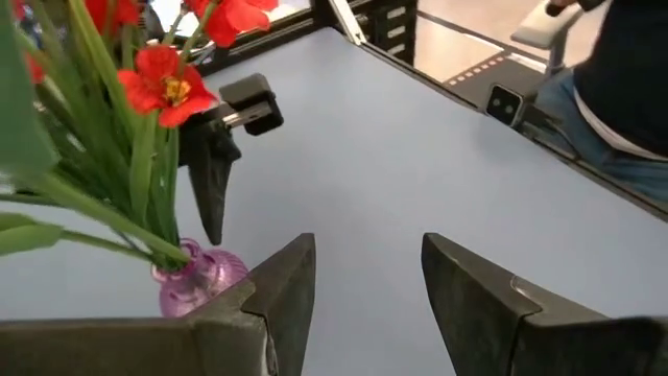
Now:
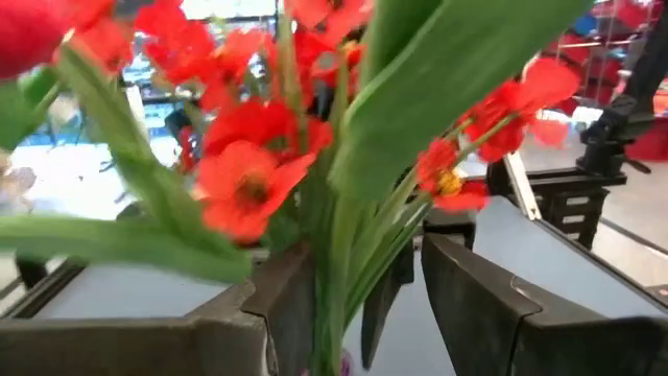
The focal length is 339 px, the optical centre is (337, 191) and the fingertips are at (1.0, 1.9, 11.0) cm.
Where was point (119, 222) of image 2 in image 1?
out of view
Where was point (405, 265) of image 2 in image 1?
[223, 147]
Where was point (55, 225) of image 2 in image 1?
out of view
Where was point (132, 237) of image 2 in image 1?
out of view
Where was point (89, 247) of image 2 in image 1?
out of view
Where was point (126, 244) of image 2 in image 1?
out of view
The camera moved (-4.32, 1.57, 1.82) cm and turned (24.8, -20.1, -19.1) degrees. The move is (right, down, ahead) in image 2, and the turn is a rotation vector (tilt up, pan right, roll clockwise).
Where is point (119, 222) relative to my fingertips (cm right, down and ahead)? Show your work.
In image 1: out of view, so can't triangulate
Depth: about 10.3 cm
Right of the camera = (x - centre x) * depth / focal length = (119 - 337) * 10.3 / 339 = -6.6 cm
Down from the camera = (y - centre y) * depth / focal length = (222 - 191) * 10.3 / 339 = 0.9 cm
Offset = (right, down, depth) - fingertips = (-6.6, 0.9, 10.3) - (1.0, 1.9, 11.0) = (-7.6, -1.0, -0.7) cm
If I closed now, would that point be between the fingertips? no
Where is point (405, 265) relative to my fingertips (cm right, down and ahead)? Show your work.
In image 1: (223, 147)
Lens distortion: small
Without the rotation = (223, 147) rotated by (-24.8, 20.1, 19.1) degrees = (340, 280)
Shift in x = 340 - 405 = -65 px
Pixels from centre = 340 - 337 = 3 px
Depth = (focal length * move right - pixels from centre * move ahead) / shift = (339 * (-4.32) - 3 * 1.82) / (-65) = (-1464.48 - 5.46) / (-65) = -1469.94 / (-65) = 22.6 cm
Right of the camera = (x - centre x) * depth / focal length = (405 - 337) * 22.6 / 339 = 4.5 cm
Down from the camera = (y - centre y) * depth / focal length = (265 - 191) * 22.6 / 339 = 4.9 cm
Offset = (right, down, depth) - fingertips = (4.5, 4.9, 22.6) - (1.0, 1.9, 11.0) = (3.5, 3.0, 11.6) cm
If I closed now, would that point be between the fingertips? no
